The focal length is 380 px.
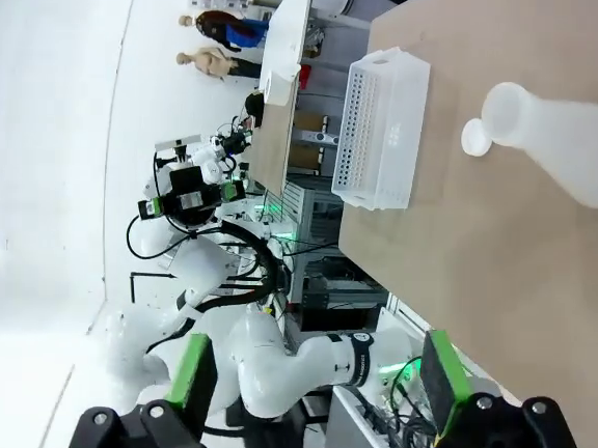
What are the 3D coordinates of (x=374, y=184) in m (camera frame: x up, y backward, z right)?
(0.085, -0.778, 0.158)

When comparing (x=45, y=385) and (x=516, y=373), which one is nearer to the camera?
(x=516, y=373)

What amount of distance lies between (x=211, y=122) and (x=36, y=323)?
3.31 meters

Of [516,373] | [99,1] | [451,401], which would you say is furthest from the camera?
[99,1]

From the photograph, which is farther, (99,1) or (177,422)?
(99,1)

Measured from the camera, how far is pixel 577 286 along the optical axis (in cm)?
30.9

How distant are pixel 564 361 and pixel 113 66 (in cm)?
481.9

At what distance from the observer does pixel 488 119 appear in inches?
10.00

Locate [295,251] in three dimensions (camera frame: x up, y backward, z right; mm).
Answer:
(-133, -1813, -18)

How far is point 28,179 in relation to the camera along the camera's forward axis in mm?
3777

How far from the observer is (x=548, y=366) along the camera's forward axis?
327mm

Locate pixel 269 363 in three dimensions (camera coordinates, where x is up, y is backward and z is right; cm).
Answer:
(-27.0, -69.3, -5.8)

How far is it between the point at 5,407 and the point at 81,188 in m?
2.69

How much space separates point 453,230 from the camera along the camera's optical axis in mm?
524

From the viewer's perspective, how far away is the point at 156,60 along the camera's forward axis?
4039 mm

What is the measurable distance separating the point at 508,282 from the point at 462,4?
447mm

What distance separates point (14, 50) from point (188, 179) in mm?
4859

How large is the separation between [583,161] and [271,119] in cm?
190.6

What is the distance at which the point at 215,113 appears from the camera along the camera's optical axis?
4.48 metres

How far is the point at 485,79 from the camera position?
18.27 inches

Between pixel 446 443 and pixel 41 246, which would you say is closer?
pixel 446 443

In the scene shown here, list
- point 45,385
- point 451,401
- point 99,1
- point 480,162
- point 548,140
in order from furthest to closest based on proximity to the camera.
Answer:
point 99,1 > point 45,385 > point 480,162 > point 548,140 > point 451,401

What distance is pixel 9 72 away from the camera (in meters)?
3.37
